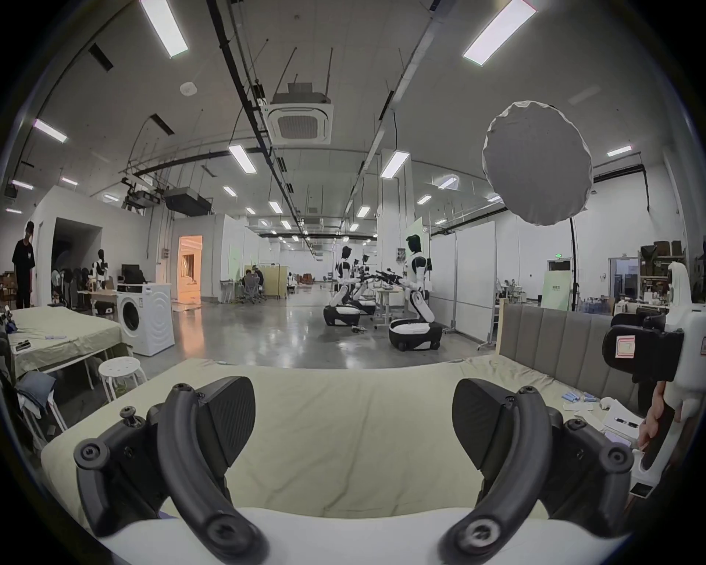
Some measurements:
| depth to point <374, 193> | 24.1 feet. |
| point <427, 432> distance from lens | 1.8 feet. |
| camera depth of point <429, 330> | 8.5 feet. |
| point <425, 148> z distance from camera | 18.2 feet. |
